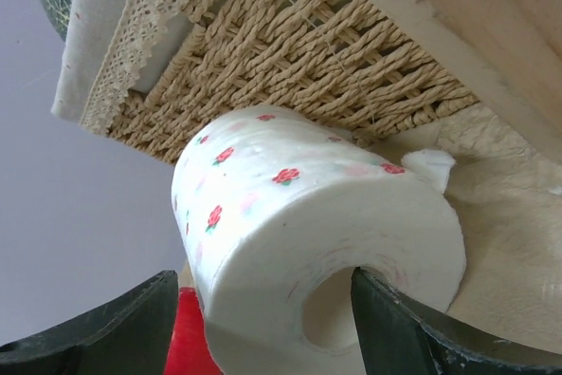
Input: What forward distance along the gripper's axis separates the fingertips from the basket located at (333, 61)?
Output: 0.095 meters
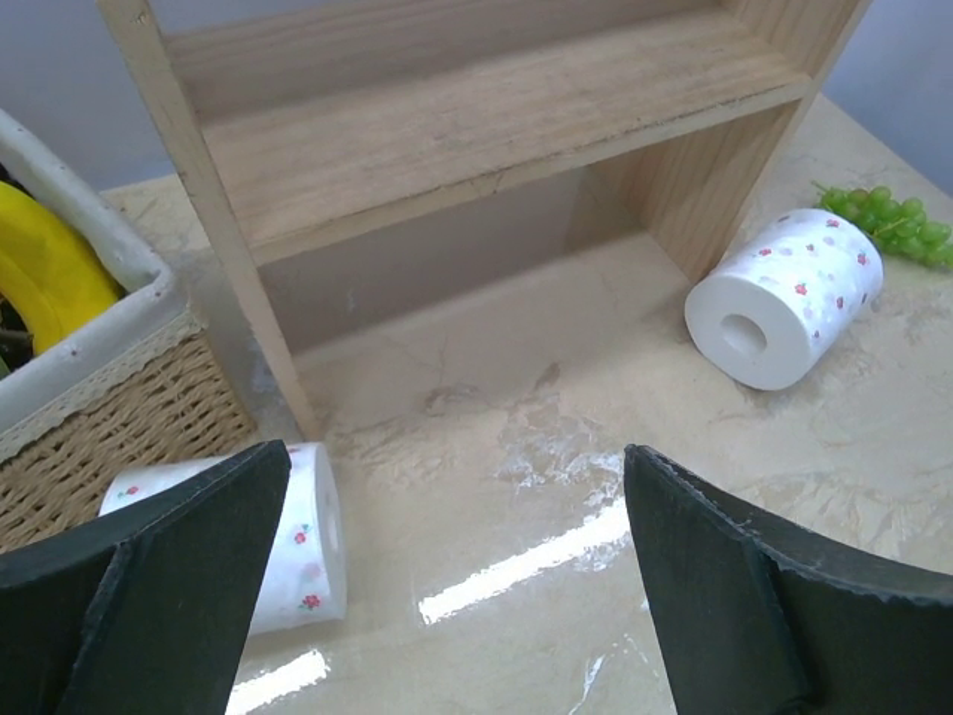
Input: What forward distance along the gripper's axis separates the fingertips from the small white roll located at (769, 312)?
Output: 0.236 meters
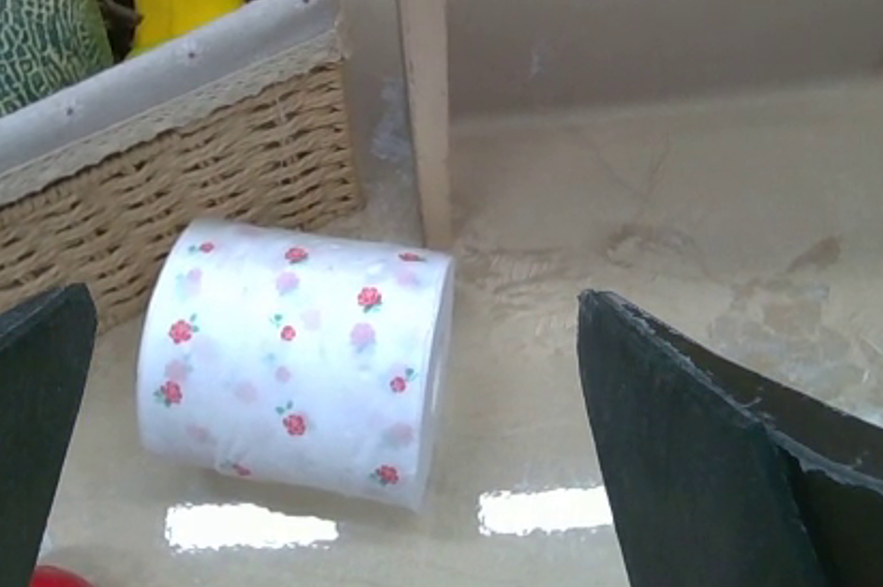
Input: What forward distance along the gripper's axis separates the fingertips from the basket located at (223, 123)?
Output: 0.175 meters
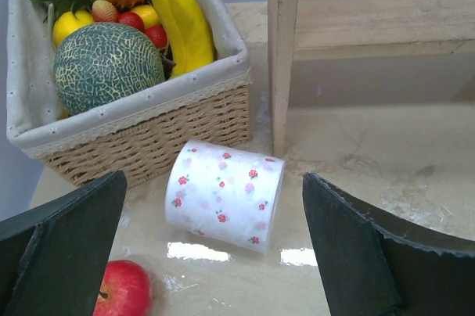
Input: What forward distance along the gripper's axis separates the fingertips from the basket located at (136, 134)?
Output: 0.150 meters
